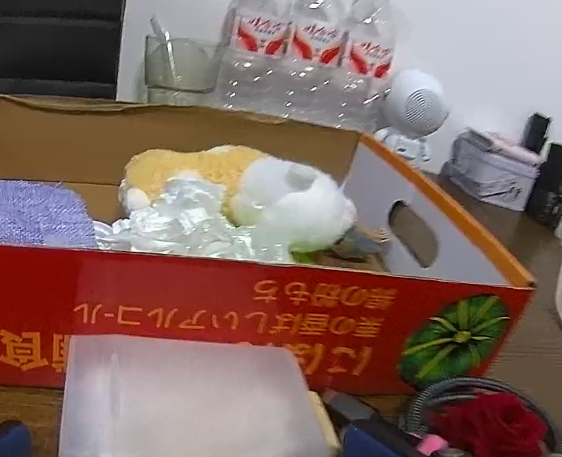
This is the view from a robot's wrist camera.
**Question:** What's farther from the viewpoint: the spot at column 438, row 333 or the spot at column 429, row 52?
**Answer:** The spot at column 429, row 52.

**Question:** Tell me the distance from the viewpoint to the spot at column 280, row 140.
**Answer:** 39.5 cm.

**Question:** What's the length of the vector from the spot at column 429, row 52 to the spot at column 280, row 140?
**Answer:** 33.0 cm.

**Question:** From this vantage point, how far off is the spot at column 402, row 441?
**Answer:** 11.4 cm.

